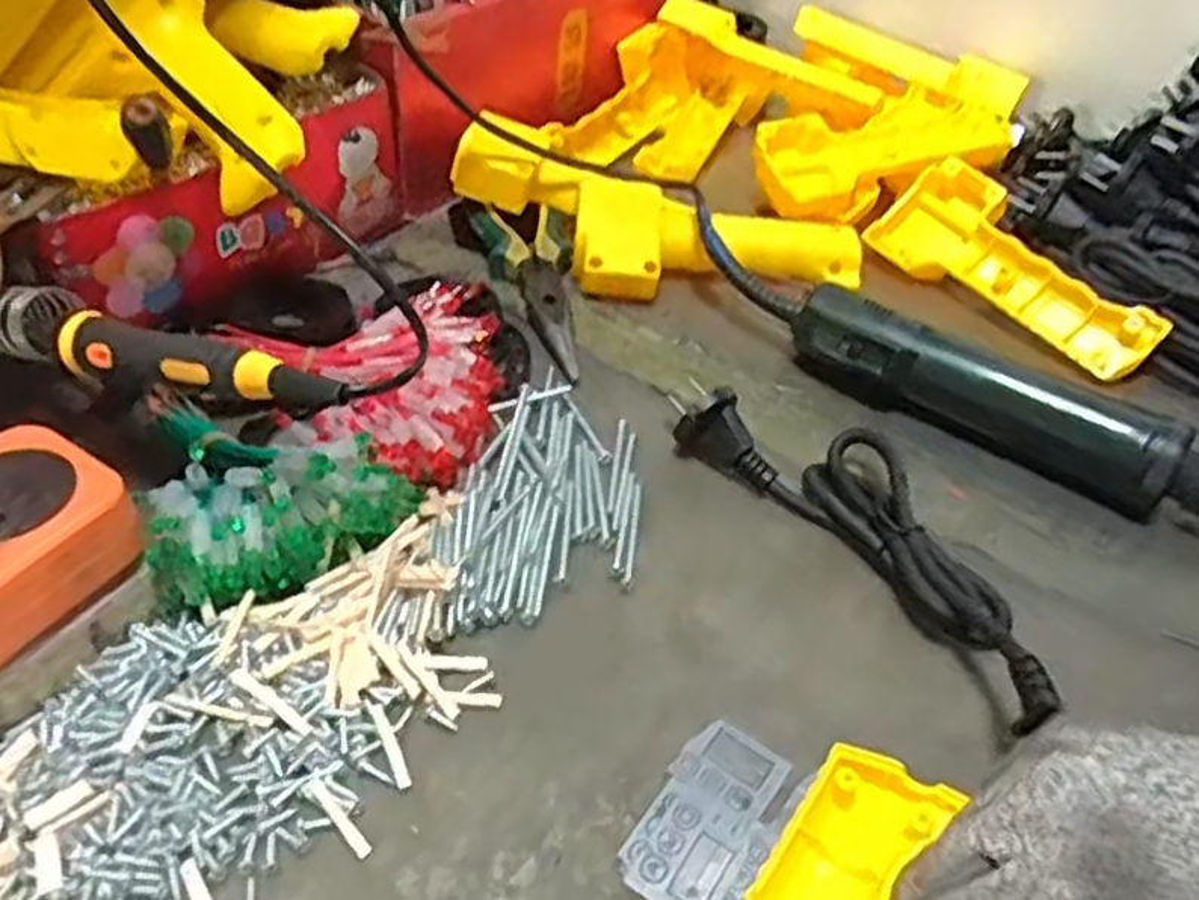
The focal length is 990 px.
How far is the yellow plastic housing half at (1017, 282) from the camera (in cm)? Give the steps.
Edge pixels: (902, 193), (1142, 364)
Real size ≈ 16.3 cm
Size in pixels = √((1142 - 902)² + (364 - 193)²) = 295 px
Depth = focal length · real size / size in pixels = 990 · 16.3 / 295 = 54.7 cm
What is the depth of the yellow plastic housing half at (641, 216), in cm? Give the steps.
Edge pixels: (455, 151), (860, 284)
Real size ≈ 24.2 cm
Size in pixels = √((860 - 455)² + (284 - 151)²) = 426 px
Depth = focal length · real size / size in pixels = 990 · 24.2 / 426 = 56.2 cm
